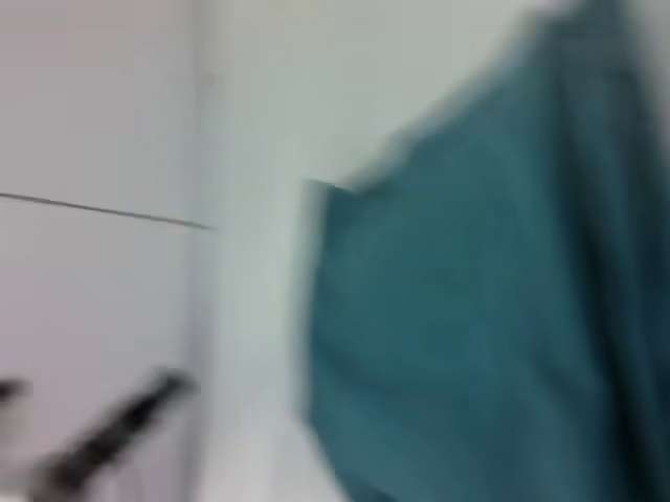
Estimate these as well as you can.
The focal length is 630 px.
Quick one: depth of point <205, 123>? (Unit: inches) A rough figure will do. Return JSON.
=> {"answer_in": 33}
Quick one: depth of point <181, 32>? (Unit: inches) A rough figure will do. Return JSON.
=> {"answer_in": 33}
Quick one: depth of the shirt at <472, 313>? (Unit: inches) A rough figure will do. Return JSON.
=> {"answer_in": 13}
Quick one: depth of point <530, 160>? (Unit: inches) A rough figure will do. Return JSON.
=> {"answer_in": 12}
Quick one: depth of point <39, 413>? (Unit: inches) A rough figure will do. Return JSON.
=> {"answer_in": 29}
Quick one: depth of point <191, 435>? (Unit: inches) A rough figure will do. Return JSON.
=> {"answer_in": 32}
